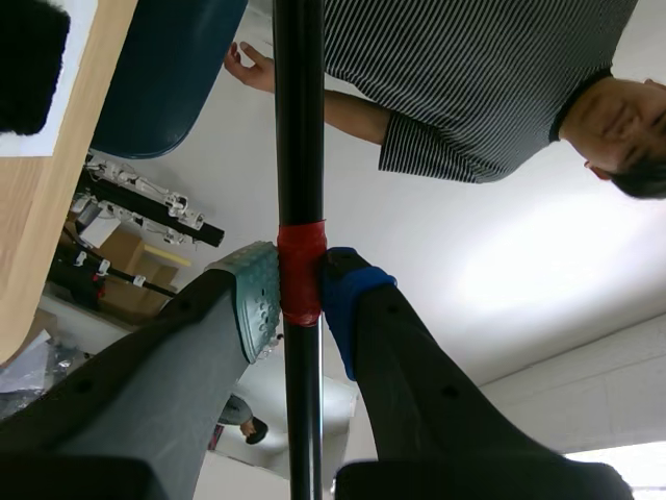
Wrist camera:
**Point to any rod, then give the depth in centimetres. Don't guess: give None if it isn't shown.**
x=298, y=156, 11 centimetres

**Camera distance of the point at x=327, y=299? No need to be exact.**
12 centimetres.

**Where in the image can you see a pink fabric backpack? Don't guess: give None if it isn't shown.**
None

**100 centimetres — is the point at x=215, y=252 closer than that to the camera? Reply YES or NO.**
NO.

